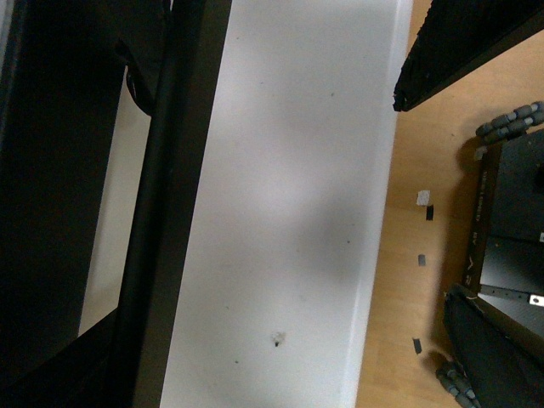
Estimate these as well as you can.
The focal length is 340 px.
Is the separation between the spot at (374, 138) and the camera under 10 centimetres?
Nope
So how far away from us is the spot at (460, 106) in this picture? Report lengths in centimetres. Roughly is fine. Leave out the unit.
89
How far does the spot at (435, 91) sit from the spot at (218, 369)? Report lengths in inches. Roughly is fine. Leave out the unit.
9
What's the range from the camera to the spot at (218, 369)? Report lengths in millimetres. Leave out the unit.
234
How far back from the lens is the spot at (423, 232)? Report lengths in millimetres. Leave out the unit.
904
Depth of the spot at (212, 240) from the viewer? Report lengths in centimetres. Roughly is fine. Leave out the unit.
24
